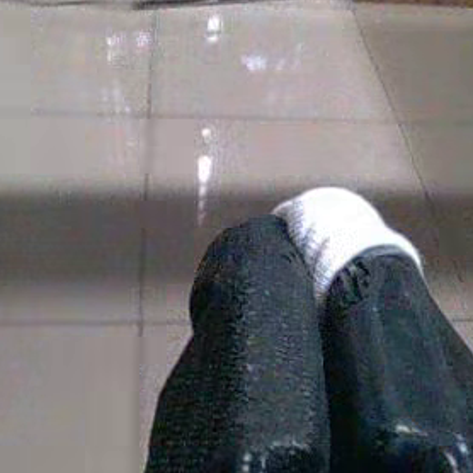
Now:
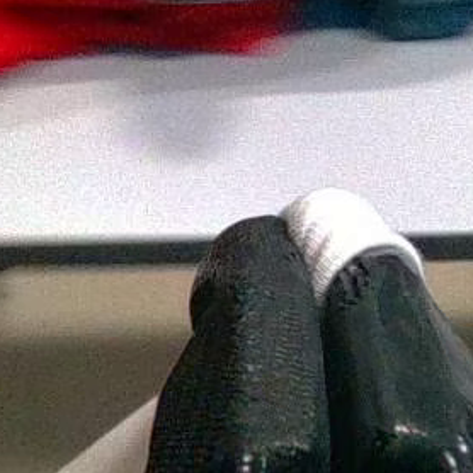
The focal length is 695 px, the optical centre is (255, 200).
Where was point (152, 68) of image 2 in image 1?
out of view
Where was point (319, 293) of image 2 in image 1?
on the gripper
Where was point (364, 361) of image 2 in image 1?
on the gripper
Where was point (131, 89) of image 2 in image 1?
out of view
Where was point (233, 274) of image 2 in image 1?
on the gripper
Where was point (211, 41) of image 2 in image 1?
out of view
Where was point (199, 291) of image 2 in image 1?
on the gripper
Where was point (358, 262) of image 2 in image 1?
on the gripper
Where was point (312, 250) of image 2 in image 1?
on the gripper
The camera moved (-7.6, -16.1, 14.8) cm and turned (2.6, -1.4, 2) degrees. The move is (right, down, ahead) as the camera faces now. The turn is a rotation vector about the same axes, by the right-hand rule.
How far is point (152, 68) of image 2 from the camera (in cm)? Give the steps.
Same point in image 1: out of view, so can't triangulate
Depth by eye ≈ 37.1 cm
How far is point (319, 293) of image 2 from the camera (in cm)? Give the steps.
Same point in image 1: it moves with the camera, so can't triangulate
Depth by eye ≈ 7.5 cm
